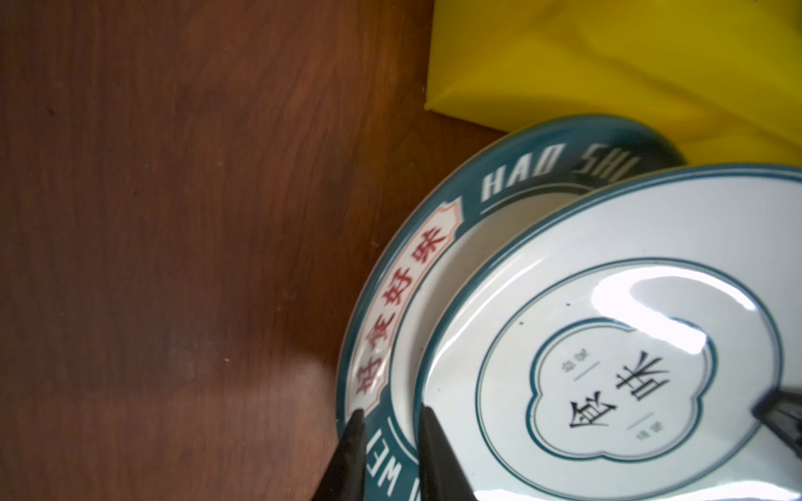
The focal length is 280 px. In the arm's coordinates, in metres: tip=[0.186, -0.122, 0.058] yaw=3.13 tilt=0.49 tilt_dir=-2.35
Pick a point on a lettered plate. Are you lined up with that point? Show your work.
Lettered plate: pixel (404, 277)
Where the gripper would land: (375, 392)
Error right in the picture ≈ 0.011 m
Error up in the picture ≈ 0.043 m
Picture right, in the arm's axes = (cos(yaw), sin(yaw)) = (cos(3.13), sin(3.13)) = (-1.000, 0.012)
Picture up, in the arm's axes = (-sin(yaw), cos(yaw)) = (-0.012, -1.000)
Move = error right · picture right + error up · picture up = 0.011 · (-1.000, 0.012) + 0.043 · (-0.012, -1.000) = (-0.012, -0.043) m
New position = tip + move = (0.186, -0.122) + (-0.012, -0.043) = (0.174, -0.165) m
Distance to move = √((-0.012)² + (-0.043)²) = 0.045 m
Lined up (within 0.02 m)? 0.045 ≥ 0.02, so no
